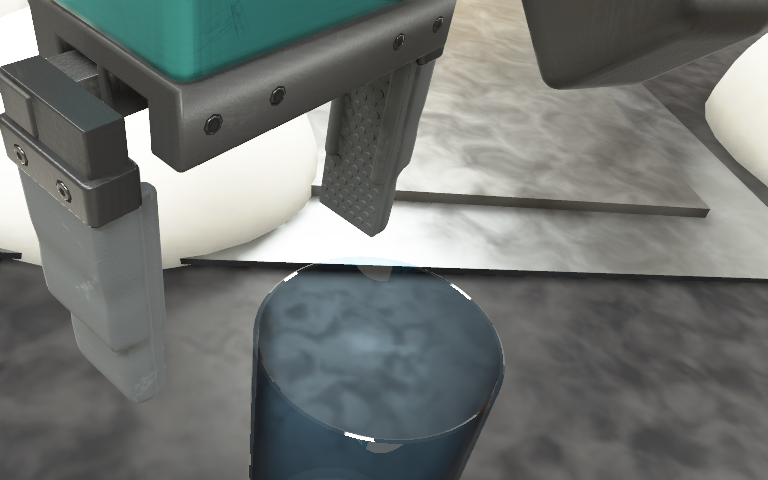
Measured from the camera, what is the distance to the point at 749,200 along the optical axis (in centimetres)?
78.3

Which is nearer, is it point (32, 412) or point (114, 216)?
point (114, 216)

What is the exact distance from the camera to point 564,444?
46.4 cm

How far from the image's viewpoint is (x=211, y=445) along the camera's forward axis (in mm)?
417

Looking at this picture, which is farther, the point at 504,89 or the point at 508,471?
the point at 504,89

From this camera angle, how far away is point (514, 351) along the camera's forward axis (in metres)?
0.529

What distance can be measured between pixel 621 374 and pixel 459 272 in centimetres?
15.6

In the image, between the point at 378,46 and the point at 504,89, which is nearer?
the point at 378,46

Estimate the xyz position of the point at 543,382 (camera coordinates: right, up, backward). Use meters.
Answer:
(0.120, -0.108, -0.507)

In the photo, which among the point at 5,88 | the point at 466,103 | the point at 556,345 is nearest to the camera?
the point at 5,88

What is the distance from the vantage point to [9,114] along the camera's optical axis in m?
0.137

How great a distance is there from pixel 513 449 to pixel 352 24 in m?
0.369

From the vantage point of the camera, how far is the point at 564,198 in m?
0.691

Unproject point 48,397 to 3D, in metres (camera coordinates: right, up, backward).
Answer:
(-0.212, -0.100, -0.425)

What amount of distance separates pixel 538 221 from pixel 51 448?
1.531 feet

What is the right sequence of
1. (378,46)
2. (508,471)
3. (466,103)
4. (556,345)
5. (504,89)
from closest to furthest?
(378,46), (508,471), (556,345), (466,103), (504,89)

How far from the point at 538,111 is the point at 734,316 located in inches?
14.06

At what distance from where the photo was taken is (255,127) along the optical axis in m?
0.144

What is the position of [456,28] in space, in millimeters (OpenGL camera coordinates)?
(114, 332, -1054)

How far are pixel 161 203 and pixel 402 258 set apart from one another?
20.5cm

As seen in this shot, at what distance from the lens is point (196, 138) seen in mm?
131

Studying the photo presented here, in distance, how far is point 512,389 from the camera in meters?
0.496

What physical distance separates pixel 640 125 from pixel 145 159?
666 mm
